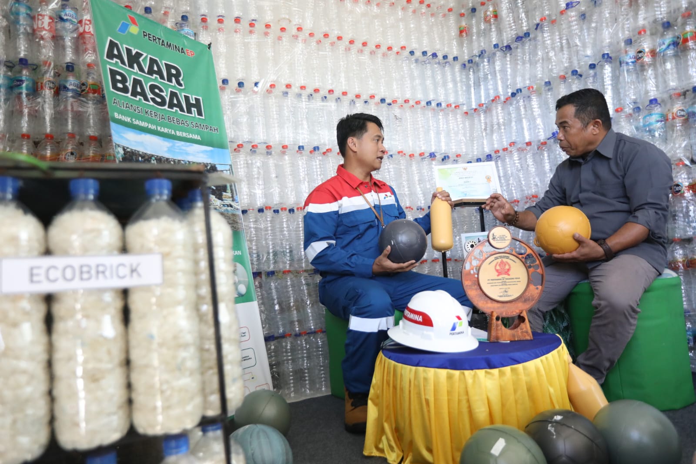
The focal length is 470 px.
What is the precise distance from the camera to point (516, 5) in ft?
13.3

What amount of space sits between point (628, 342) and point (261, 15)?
129 inches

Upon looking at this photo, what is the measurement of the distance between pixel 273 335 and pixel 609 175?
237cm

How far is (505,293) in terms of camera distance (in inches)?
79.7

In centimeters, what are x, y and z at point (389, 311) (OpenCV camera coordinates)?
(21, 40, 241)

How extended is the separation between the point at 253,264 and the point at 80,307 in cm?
246

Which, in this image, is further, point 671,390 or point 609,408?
point 671,390

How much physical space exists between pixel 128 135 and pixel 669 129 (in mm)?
3282

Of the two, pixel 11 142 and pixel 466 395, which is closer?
pixel 466 395

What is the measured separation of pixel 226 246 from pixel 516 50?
3710 millimetres

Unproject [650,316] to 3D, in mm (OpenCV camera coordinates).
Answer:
(1494, 416, 2342)

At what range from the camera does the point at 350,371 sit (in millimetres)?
2373

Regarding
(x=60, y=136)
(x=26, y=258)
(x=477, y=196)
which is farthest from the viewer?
(x=477, y=196)

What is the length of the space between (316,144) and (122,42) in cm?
156

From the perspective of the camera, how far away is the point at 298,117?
369 centimetres

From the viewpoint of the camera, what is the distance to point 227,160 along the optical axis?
3.02 m

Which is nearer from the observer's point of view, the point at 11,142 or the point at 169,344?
the point at 169,344

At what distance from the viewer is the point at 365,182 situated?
118 inches

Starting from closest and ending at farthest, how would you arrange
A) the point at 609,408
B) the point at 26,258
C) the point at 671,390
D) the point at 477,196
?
the point at 26,258 → the point at 609,408 → the point at 671,390 → the point at 477,196

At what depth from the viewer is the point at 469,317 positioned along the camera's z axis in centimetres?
266

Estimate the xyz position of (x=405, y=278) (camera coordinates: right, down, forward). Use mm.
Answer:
(341, 277, 2801)

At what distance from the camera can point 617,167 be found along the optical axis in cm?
267

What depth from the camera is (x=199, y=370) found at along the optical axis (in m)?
1.05
